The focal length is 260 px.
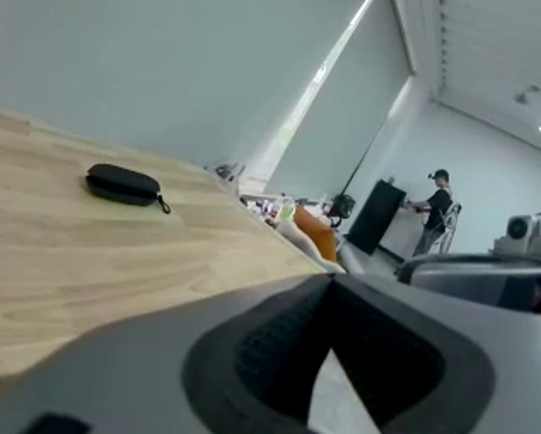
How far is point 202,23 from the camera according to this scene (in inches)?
34.81

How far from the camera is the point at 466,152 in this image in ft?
10.267

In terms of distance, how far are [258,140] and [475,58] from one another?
2.856m

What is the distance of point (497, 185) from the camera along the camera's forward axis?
290.4cm

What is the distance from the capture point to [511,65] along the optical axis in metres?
1.719

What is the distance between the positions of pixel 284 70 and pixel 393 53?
5.640 feet

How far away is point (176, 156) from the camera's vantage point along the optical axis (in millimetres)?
1265

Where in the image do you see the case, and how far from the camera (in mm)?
[123,185], 508 mm

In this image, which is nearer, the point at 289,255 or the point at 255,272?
the point at 255,272

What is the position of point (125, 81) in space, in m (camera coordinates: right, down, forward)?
(-0.569, -0.472, 0.851)

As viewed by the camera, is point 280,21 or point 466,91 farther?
point 466,91

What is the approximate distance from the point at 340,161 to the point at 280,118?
1.364 meters

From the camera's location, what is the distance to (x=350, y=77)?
193.0 cm

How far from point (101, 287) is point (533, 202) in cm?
463.1

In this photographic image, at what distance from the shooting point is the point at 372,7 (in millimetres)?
1508

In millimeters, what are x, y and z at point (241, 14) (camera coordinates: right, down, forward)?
(-176, -907, 965)

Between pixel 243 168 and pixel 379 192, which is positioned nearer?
pixel 243 168

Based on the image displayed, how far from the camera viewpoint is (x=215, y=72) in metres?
1.099
